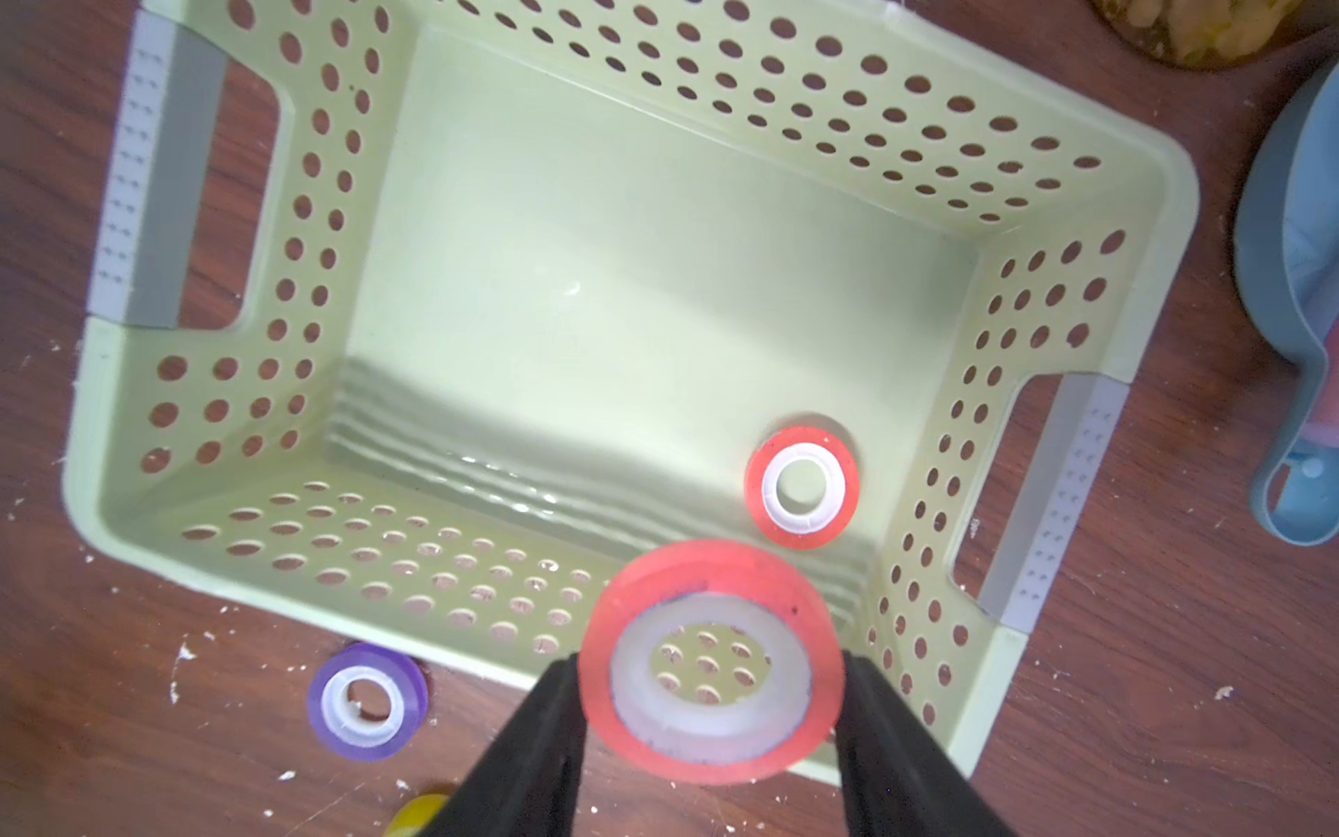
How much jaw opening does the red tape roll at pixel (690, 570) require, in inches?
about 1.9 in
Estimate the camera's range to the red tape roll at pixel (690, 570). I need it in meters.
about 0.083 m
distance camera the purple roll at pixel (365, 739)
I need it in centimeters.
about 23.1 cm
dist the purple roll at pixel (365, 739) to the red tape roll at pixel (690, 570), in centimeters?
about 25.0 cm
